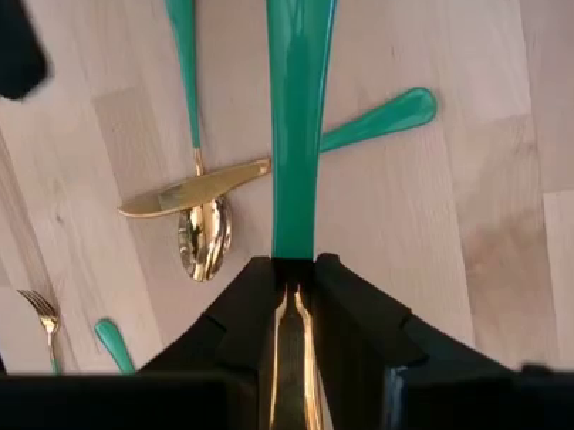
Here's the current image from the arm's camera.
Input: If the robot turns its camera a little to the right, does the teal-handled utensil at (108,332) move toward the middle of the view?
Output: No.
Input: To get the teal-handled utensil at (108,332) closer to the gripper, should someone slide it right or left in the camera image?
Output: Right.
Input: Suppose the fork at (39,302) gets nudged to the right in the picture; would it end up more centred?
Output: Yes.
